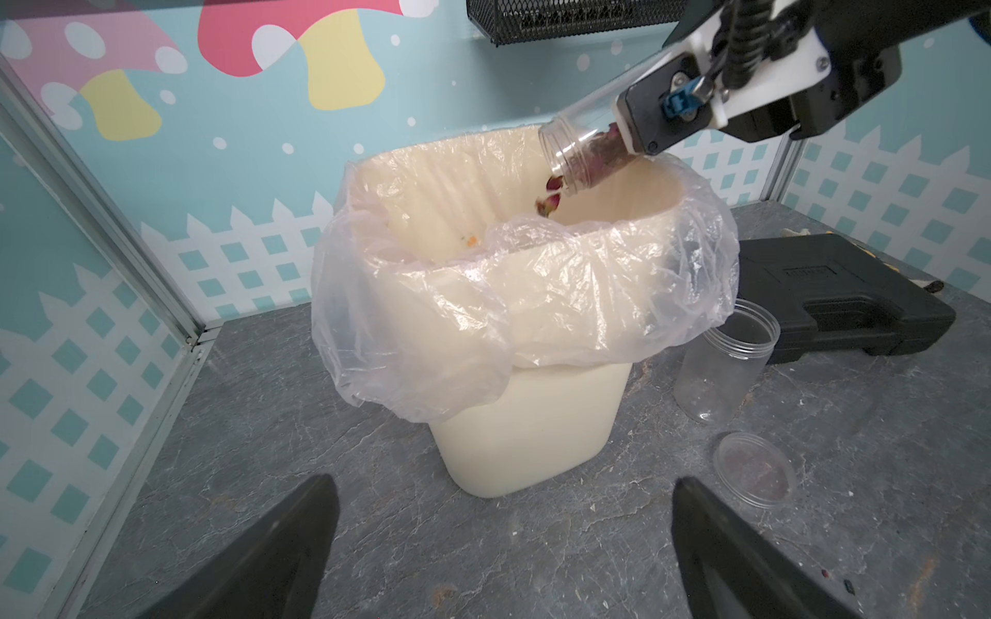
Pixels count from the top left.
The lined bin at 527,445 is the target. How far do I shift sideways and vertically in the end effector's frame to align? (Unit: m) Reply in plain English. It's 0.022 m to the right and 0.138 m down in the gripper's frame.
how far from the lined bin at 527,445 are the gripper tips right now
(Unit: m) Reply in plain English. 0.198 m.
